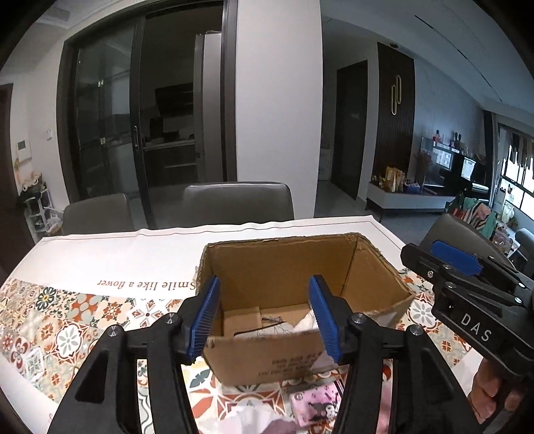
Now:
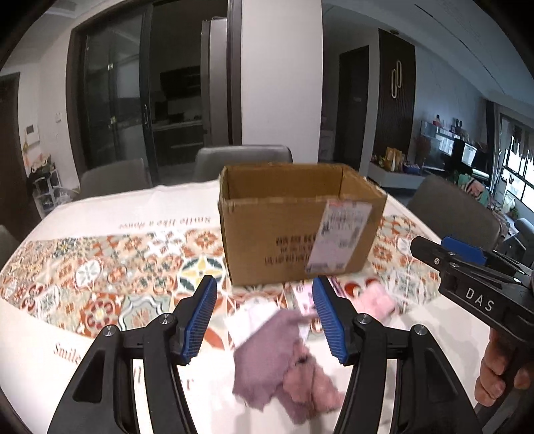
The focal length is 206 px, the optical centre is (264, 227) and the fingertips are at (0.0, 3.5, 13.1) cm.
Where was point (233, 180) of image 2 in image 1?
[217, 262]
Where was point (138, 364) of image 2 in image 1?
out of view
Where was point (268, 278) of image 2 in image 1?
[263, 380]
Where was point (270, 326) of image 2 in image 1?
out of view
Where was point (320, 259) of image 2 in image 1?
[325, 364]
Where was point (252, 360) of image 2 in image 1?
out of view
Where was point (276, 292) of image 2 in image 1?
[272, 394]
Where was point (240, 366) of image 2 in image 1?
out of view
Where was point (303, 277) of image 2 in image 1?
[304, 375]
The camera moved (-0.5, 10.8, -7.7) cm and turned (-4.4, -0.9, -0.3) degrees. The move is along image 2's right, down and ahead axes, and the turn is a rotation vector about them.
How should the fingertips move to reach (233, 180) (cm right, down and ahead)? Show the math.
In image 1: (217, 262)
Lens distortion: small
Corrected for the turn = (217, 262) rotated by (4.4, 0.9, 0.3) degrees = (221, 246)
Shift in y = 246 − 180 = 66 px
Pixels from centre = 246 − 227 = 19 px
Depth = (focal length × move down − pixels from centre × move ahead) / shift = (206 × 10.8 − 19 × (-7.7)) / 66 = (2224.8 − (-146.3)) / 66 = 2371.1 / 66 = 35.9 cm
Right of the camera ≈ -5.6 cm
Down from the camera ≈ -8.3 cm
Offset = (right, down, depth) − fingertips = (-5.6, -8.3, 35.9) − (0.0, 3.5, 13.1) = (-5.6, -11.8, 22.8) cm
Between the fingers? no
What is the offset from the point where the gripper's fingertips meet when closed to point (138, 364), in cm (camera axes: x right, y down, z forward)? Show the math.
In image 1: out of view, so can't triangulate
Estimated depth ≈ 18.8 cm
Right of the camera ≈ -16.8 cm
Down from the camera ≈ 18.1 cm
Offset = (right, down, depth) − fingertips = (-16.8, 18.1, 18.8) − (0.0, 3.5, 13.1) = (-16.8, 14.6, 5.7) cm
Between the fingers? no
